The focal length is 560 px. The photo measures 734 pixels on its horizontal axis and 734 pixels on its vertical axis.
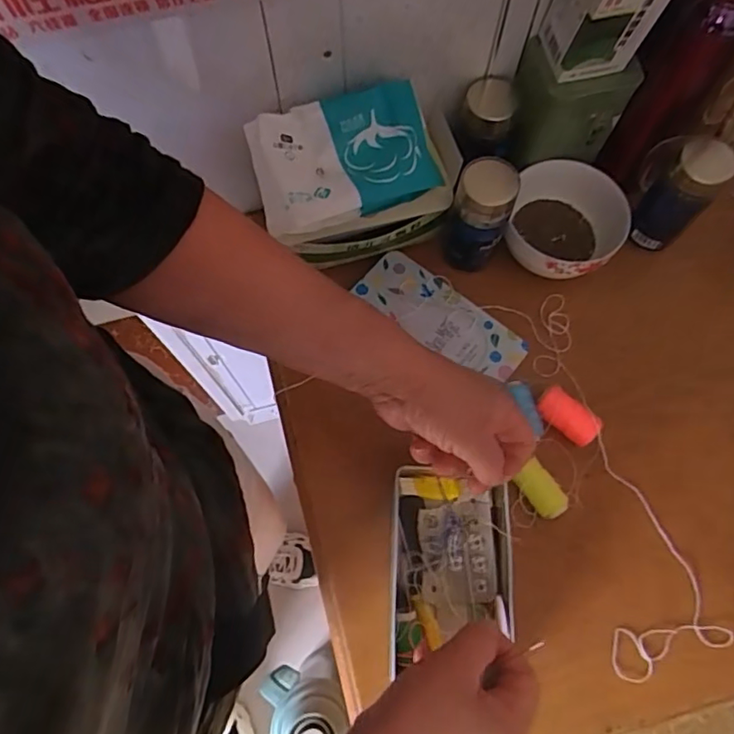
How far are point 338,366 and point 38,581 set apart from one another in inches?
8.41

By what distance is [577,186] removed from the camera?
0.53 m

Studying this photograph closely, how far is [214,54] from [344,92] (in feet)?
0.34

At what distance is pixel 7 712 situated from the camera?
0.415ft

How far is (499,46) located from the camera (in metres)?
0.46

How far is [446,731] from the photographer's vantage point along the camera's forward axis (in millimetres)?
273

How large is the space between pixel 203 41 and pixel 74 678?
38.9cm

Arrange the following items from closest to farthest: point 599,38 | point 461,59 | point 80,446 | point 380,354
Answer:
1. point 80,446
2. point 380,354
3. point 599,38
4. point 461,59

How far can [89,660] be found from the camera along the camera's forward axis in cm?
14.4

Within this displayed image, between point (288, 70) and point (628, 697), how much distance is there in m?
0.54

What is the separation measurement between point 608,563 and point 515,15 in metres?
0.44

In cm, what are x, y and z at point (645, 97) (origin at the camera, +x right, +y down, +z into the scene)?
(23.6, -22.8, 47.1)

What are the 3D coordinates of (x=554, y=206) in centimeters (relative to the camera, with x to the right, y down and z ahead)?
(18.5, -15.8, 54.8)

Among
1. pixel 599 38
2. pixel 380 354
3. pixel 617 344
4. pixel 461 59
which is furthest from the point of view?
pixel 617 344

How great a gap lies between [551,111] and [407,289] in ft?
0.62

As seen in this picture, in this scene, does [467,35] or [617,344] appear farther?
[617,344]

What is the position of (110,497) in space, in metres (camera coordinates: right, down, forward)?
(-0.070, 0.036, 0.152)

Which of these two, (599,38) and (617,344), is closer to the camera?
(599,38)

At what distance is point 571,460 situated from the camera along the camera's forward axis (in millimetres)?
483

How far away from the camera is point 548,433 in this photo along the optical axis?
1.585 ft

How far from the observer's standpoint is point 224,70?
405 mm

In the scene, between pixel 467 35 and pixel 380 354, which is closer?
pixel 380 354

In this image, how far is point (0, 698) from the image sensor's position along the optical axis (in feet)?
0.41
